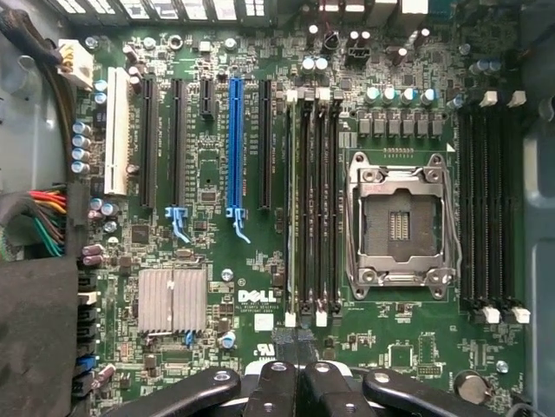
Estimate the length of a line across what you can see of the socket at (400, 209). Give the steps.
True size ≈ 8.4 cm
Edges: (400, 166), (400, 287)
Size in pixels = 287 - 166 = 121 px
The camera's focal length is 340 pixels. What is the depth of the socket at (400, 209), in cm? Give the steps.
Depth = focal length · true size / size in pixels = 340 · 8.4 / 121 = 23.6 cm
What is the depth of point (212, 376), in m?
0.097
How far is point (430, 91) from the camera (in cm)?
23.8
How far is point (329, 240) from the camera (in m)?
0.239
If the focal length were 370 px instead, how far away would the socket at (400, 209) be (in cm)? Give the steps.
Depth = focal length · true size / size in pixels = 370 · 8.4 / 121 = 25.7 cm
